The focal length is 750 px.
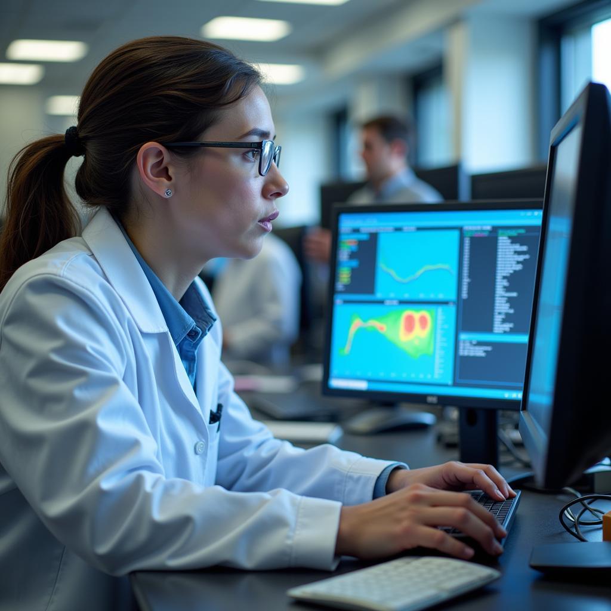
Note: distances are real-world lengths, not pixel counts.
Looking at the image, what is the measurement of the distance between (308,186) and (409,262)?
845 cm

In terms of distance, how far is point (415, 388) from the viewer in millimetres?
1274

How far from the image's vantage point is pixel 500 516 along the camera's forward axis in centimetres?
91

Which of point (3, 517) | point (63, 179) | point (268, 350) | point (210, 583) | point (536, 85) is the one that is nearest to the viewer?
point (210, 583)

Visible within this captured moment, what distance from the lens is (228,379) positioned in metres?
1.29

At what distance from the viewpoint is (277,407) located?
1.89 m

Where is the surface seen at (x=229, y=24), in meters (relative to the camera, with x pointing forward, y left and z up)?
(6.35, 0.64, 2.37)

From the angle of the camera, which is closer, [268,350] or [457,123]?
[268,350]

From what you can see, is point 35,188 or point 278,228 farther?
point 278,228

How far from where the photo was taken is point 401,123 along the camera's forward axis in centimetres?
412

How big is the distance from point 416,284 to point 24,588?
0.75 meters

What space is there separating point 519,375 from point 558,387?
0.54 m

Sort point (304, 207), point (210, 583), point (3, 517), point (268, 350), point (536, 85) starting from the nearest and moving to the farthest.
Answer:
point (210, 583) < point (3, 517) < point (268, 350) < point (536, 85) < point (304, 207)

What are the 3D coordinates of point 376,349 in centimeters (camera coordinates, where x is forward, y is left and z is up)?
(132, -12, -8)

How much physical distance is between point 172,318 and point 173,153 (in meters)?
0.24

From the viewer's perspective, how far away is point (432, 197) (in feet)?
7.99

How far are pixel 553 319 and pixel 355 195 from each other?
1903mm

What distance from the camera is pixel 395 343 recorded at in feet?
4.27

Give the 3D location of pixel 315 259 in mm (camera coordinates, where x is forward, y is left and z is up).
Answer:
(3021, -39, 183)

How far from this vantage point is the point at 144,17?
608cm

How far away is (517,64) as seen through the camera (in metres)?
5.38

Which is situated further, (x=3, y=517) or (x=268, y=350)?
(x=268, y=350)

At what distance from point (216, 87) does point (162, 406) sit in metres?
0.46
